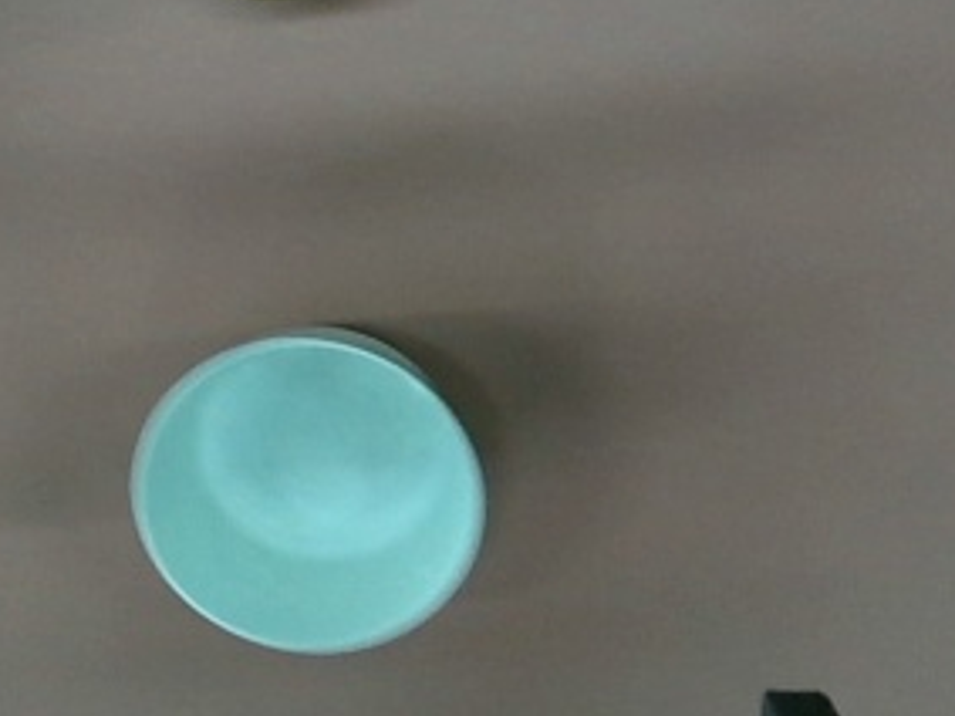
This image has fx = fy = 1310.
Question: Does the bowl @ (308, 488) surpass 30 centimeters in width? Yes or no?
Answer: no

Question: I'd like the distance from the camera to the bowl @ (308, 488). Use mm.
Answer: 478 millimeters

